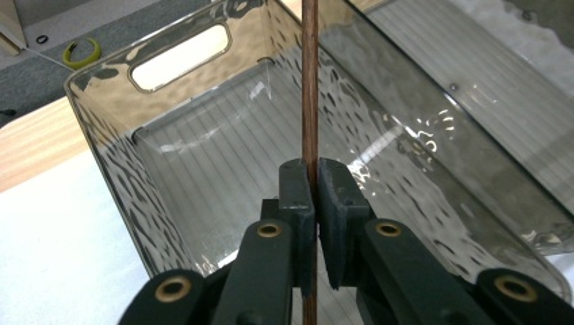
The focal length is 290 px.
### Find the depth of the spot at pixel column 126, row 289. In cm, please. Don't use digits.
Twenty-one centimetres.

### Is the spot at pixel column 274, row 191 more than 11 centimetres from where the picture was taken?
Yes.

### What depth does the camera see the spot at pixel column 435, row 210 at, in cm? Don't use digits.
Eighteen centimetres.

### What's the depth to the spot at pixel column 210, row 220, in cm? Don't use digits.
Twenty-two centimetres.

### Range to the spot at pixel column 183, row 164, in cm? Don't use digits.
Twenty-four centimetres.

